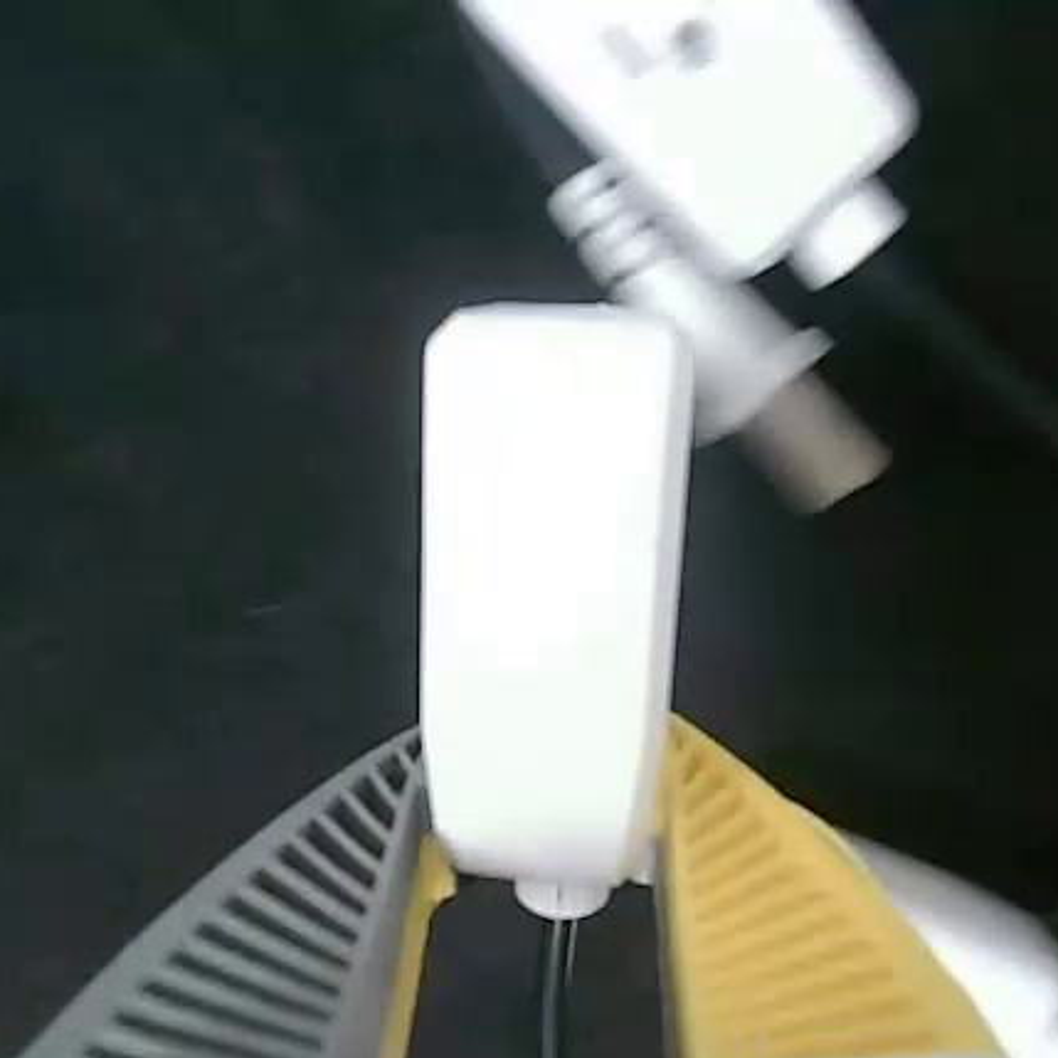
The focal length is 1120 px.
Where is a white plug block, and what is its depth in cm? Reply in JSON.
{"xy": [558, 408], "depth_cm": 9.5}
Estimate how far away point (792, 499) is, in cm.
16.0
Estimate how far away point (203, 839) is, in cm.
18.3
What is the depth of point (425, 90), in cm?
15.2
